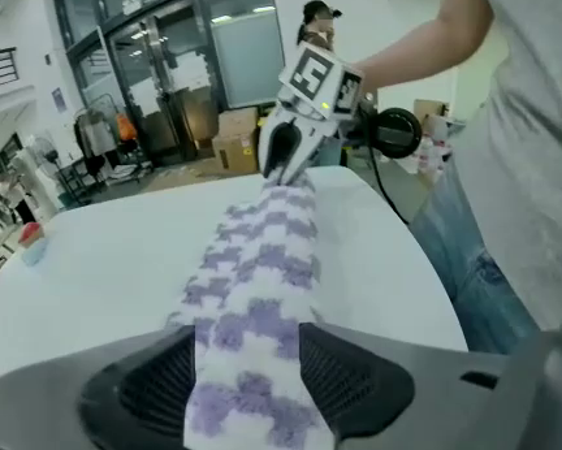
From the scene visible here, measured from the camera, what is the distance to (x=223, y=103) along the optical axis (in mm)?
3014

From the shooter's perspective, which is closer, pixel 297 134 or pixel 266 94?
pixel 297 134

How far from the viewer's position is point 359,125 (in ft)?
7.475

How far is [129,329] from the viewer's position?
18.0 centimetres

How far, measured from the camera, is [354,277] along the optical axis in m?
0.233

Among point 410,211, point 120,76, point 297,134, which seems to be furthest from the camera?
point 120,76

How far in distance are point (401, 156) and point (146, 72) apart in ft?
13.278

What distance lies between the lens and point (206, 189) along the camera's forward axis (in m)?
0.463

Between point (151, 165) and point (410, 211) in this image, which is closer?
point (410, 211)

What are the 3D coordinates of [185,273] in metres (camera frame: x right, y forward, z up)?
(-0.132, 0.249, -0.069)

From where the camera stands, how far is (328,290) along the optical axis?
0.729 ft

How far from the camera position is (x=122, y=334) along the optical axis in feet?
0.570

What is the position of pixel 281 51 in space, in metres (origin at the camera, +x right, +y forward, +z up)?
(0.105, 2.533, 2.713)

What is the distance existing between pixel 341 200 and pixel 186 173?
3117mm

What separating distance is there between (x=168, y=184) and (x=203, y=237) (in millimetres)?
2927

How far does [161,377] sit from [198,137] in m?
3.933

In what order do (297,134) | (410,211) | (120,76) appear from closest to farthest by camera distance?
(297,134)
(410,211)
(120,76)

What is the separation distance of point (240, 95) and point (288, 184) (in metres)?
3.484

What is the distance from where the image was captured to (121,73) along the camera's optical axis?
229.5 cm

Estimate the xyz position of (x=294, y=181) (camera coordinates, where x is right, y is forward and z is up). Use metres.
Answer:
(0.022, 0.301, 0.067)

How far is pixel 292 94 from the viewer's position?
236mm

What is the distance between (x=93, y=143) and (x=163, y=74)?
69.01 inches

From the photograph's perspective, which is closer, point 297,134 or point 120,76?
point 297,134
